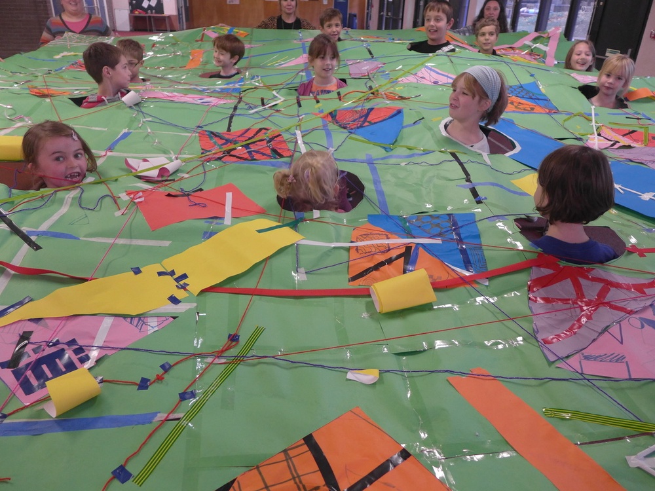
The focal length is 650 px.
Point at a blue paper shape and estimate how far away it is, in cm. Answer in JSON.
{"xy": [440, 228], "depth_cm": 177.9}
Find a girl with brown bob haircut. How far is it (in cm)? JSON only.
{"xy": [574, 202], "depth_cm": 156.8}
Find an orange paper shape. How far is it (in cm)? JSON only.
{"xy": [191, 205], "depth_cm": 185.8}
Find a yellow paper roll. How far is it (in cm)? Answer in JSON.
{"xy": [403, 292], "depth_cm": 150.2}
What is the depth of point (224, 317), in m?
1.465
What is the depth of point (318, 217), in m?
1.797
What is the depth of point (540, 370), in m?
1.374
